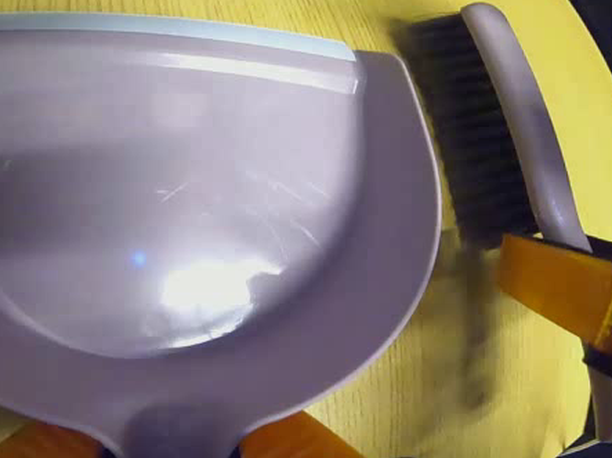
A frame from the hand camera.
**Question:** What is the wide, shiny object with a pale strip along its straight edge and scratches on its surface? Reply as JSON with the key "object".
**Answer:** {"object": "dustpan"}

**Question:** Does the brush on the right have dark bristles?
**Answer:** Yes, they're dark.

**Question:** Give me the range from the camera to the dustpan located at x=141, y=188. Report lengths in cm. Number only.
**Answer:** 15.2

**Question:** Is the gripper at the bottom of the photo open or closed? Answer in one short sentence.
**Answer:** Its orange fingers are apart, with a handle between them.

